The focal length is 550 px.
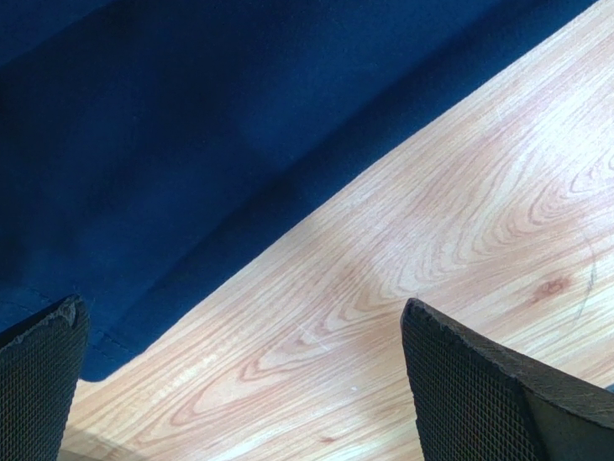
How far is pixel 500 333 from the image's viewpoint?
0.253m

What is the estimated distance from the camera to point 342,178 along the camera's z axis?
167 mm

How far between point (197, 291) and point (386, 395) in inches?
5.15

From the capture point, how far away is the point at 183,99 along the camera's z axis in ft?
0.446

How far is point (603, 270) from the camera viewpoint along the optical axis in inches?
9.42

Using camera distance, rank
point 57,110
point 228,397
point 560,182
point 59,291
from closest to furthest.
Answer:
point 57,110 → point 59,291 → point 560,182 → point 228,397

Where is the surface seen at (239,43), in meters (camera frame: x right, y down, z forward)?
(-0.016, -0.045, 0.130)

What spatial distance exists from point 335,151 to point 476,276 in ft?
0.306

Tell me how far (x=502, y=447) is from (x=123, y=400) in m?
0.172

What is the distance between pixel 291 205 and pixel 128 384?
107 mm

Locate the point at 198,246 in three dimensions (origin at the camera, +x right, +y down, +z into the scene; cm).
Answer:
(-3.4, 0.5, 16.8)

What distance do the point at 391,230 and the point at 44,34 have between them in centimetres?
12.4

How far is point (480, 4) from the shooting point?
143 millimetres

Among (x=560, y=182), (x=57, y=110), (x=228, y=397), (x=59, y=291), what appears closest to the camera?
(x=57, y=110)

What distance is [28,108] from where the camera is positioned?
4.95 inches

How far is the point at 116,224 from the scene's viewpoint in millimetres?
153

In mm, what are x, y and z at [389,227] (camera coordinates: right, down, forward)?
(27, -1, 191)

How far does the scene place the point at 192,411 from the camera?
23.7 cm

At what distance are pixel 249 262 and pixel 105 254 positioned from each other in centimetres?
5.0

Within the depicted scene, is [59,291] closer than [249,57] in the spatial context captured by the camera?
No

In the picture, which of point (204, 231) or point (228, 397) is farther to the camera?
point (228, 397)

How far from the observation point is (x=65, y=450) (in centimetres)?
23.5

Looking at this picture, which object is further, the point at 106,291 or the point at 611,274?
the point at 611,274
